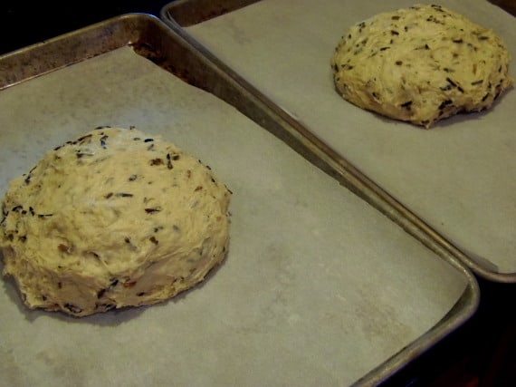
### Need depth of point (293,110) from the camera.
97 centimeters

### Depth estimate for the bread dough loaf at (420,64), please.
97 centimeters

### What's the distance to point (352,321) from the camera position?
81 centimeters

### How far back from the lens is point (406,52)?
98 centimeters

